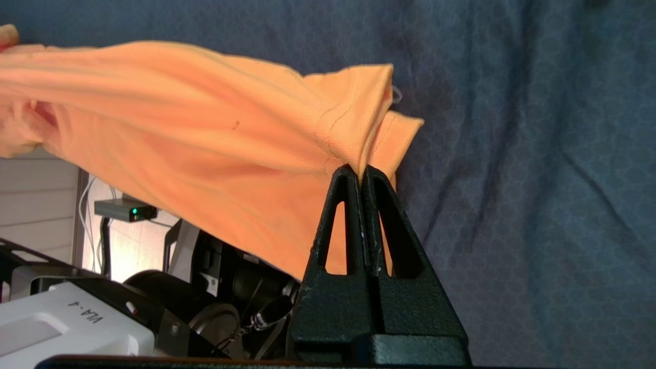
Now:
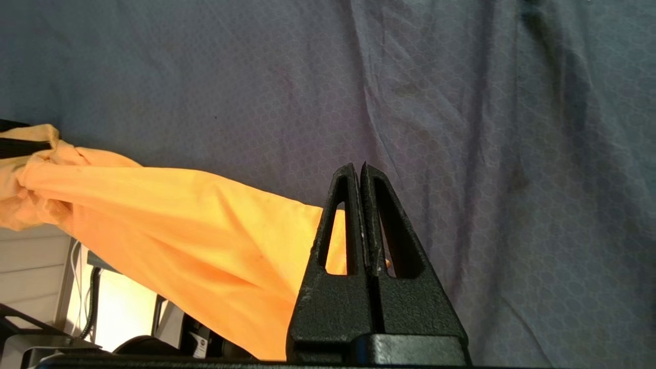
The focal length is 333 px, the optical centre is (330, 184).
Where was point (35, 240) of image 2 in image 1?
[41, 192]
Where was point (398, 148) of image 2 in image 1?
out of view
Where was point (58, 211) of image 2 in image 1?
[39, 125]
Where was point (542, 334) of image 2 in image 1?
[615, 192]
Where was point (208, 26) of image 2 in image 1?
out of view
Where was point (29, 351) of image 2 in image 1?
[37, 280]
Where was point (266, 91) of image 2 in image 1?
out of view
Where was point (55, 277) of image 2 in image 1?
[66, 230]
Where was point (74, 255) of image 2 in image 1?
[82, 207]
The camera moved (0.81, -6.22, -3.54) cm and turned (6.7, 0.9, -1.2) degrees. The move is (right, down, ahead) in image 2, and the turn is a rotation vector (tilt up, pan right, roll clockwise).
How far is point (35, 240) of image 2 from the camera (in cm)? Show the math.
In image 1: (41, 192)
Lens distortion: small
Corrected for the turn = (41, 192) rotated by (-6.7, -0.9, 1.2) degrees = (29, 225)
Shift in y = 225 - 240 = -15 px
Pixels from centre = 225 - 184 = 41 px
Depth = (focal length * move down - pixels from centre * move ahead) / shift = (333 * (-6.22) - 41 * (-3.54)) / (-15) = (-2071.26 - (-145.14)) / (-15) = -1926.12 / (-15) = 128.4 cm
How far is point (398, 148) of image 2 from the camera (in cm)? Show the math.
In image 1: out of view, so can't triangulate
Depth by eye ≈ 21.8 cm
